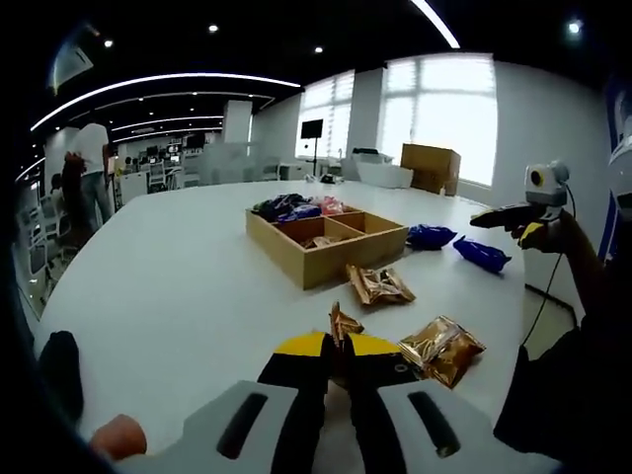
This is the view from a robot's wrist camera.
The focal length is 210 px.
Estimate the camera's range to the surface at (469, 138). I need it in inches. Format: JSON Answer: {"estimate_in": 72.9}
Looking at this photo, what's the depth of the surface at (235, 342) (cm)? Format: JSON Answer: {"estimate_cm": 14.4}
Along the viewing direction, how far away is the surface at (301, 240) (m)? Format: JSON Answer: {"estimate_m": 0.327}
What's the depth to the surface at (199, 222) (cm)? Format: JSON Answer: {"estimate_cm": 39.7}
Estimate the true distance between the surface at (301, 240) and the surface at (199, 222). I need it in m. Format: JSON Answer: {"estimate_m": 0.261}
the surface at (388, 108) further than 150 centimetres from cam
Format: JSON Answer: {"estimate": true}
